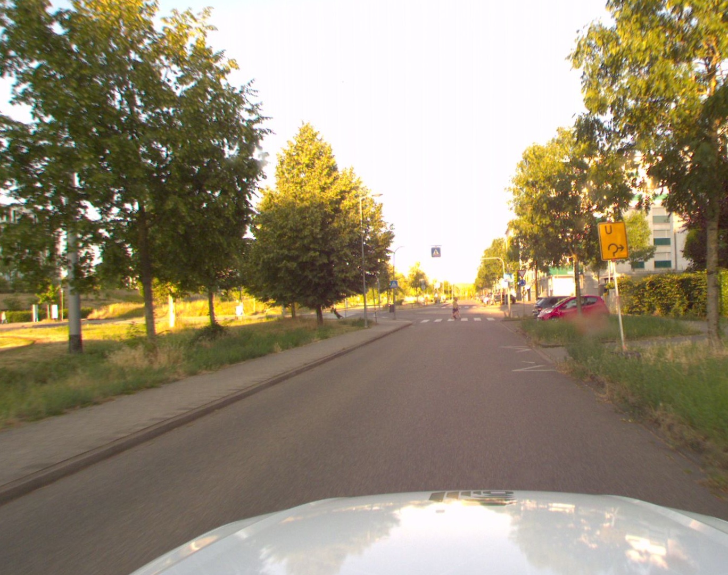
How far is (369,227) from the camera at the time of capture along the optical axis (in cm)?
3112

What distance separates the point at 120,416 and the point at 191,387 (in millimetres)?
2308

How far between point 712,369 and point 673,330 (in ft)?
28.9

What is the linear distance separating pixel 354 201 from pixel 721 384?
25181 millimetres

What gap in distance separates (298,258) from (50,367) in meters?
14.9

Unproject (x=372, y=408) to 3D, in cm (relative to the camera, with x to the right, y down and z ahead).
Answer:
(18, 167, 730)

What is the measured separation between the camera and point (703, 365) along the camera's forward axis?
20.6ft

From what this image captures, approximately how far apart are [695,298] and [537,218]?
8299 mm

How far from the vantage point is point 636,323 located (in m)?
16.7

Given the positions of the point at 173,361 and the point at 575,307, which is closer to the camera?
the point at 173,361

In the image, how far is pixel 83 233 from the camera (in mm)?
10938

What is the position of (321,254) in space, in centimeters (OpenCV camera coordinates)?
(-202, -175, 2887)

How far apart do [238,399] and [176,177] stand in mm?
5062

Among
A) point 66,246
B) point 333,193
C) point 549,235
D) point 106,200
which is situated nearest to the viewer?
point 106,200

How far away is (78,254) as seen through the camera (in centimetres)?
1281

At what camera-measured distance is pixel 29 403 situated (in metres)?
8.33

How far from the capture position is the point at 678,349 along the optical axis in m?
9.05

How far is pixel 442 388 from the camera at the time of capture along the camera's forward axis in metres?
8.62

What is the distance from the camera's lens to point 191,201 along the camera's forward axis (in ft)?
38.9

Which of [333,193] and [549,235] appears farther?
[333,193]

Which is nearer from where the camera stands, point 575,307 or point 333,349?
point 333,349

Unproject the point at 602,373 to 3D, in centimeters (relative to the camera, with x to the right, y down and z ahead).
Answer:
(399, 142, 799)

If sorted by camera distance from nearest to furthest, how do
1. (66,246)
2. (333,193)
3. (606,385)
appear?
(606,385) → (66,246) → (333,193)
